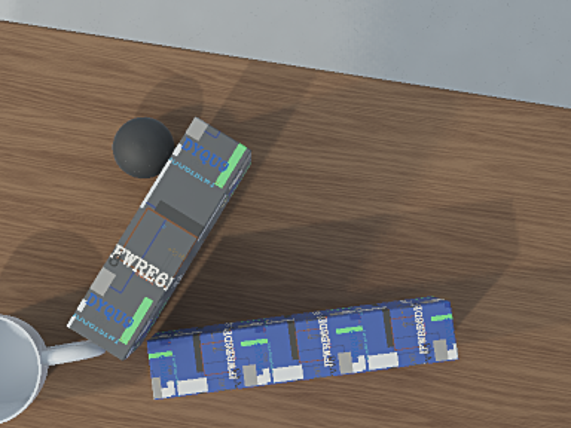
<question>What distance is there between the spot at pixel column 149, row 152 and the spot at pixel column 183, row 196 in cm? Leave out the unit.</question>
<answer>7.4</answer>
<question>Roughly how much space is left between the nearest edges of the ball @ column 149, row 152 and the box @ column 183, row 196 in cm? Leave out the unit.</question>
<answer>0.7</answer>
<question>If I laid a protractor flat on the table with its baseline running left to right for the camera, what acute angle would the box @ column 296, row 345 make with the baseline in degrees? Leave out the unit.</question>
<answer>8</answer>
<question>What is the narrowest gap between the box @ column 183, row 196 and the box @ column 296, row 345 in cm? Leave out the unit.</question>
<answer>0.5</answer>
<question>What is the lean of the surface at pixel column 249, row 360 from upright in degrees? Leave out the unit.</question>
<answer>90</answer>
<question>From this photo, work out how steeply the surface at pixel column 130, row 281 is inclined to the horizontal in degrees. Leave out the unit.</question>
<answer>0</answer>
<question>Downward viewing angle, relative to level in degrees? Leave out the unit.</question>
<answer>87</answer>
